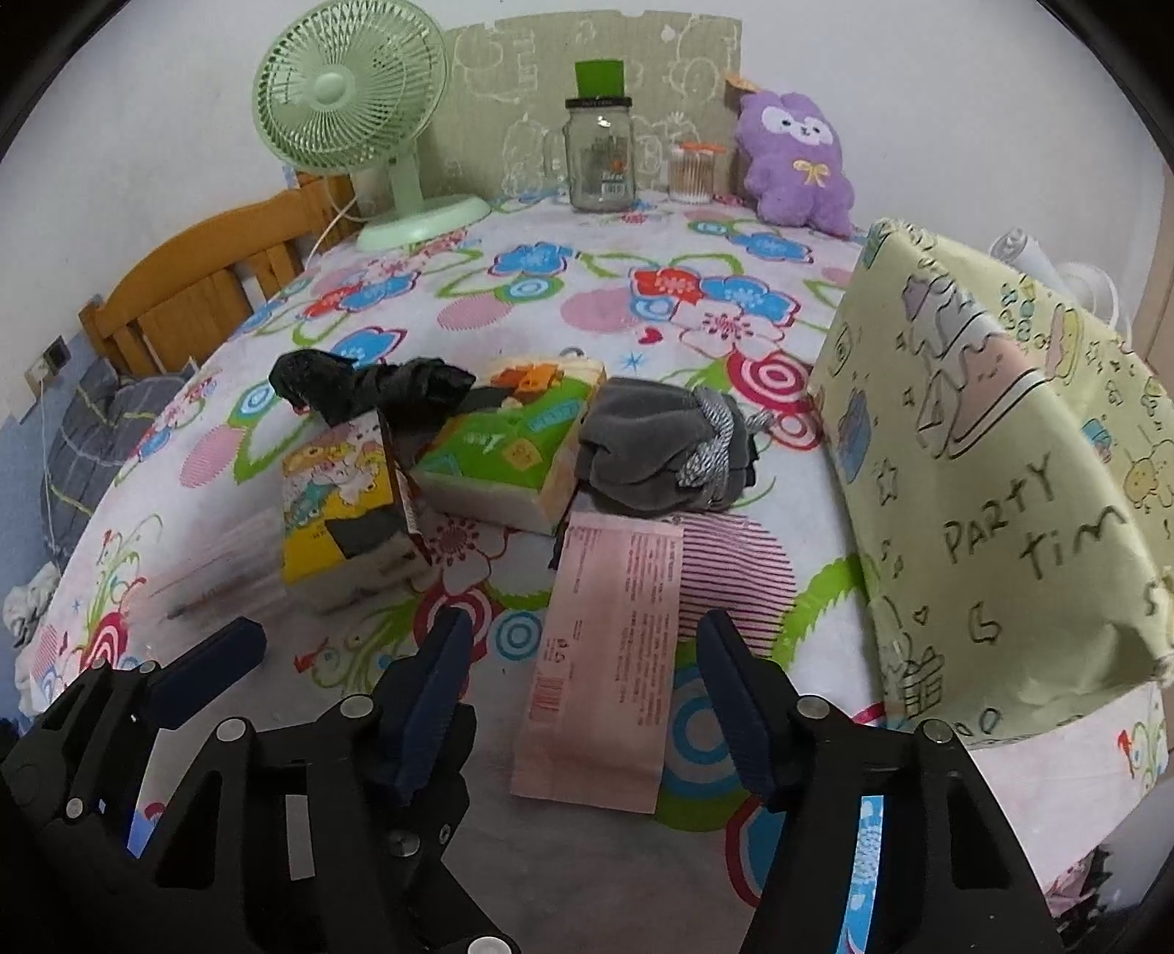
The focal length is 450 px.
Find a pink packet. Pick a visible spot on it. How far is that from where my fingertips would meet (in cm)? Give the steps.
Where the fingertips would meet: at (587, 628), depth ≈ 12.9 cm
Pink packet: at (612, 660), depth ≈ 11.8 cm
Ahead = object depth - fingertip depth = 11.8 - 12.9 = -1.1 cm
Right of the fingertips ≈ 0.7 cm
Down from the fingertips ≈ 0.6 cm
Total distance = sqrt(ahead^2 + right^2 + down^2) = sqrt((-1.1)^2 + 0.7^2 + 0.6^2) = 1.4 cm
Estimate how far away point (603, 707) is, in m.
0.110
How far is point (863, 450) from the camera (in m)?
0.132
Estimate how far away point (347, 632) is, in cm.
13.8
